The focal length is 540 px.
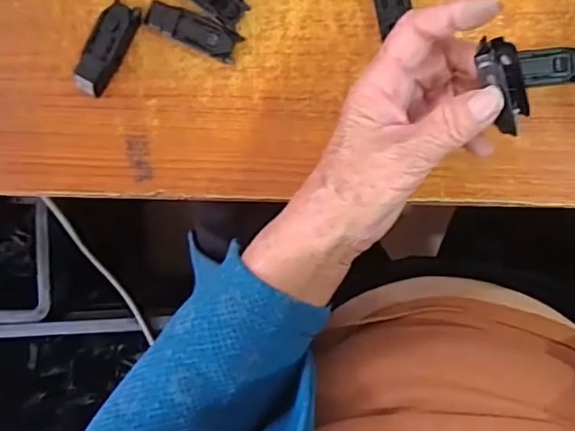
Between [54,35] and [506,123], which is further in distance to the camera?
[54,35]

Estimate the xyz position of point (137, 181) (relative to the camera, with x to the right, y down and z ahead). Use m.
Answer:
(-0.102, -0.025, 0.387)

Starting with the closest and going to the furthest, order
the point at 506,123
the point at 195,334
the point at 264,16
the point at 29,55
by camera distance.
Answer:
the point at 506,123 < the point at 195,334 < the point at 264,16 < the point at 29,55

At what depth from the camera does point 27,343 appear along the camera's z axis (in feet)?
2.840

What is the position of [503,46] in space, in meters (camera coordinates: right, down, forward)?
(0.109, -0.085, 0.257)

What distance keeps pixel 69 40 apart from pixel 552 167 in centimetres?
33.6

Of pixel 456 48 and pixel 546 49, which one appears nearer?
pixel 456 48

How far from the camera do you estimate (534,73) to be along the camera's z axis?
0.315m

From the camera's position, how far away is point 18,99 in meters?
0.400

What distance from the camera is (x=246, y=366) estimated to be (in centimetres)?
30.8

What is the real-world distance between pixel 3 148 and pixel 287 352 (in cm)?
25.7

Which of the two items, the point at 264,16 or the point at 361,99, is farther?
the point at 264,16

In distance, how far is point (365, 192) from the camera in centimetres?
26.2

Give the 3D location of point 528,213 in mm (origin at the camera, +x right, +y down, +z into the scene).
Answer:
(230, -2, 497)

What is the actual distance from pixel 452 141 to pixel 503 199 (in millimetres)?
108

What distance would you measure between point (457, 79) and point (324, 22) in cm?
10.4

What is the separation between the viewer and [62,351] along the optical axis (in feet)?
3.000

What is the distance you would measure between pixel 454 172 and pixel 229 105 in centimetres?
15.8

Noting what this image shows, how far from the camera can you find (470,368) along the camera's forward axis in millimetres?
325

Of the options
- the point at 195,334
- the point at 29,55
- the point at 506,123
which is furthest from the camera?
the point at 29,55

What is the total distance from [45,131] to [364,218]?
254 mm

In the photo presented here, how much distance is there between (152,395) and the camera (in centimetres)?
31.4

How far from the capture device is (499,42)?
257 millimetres
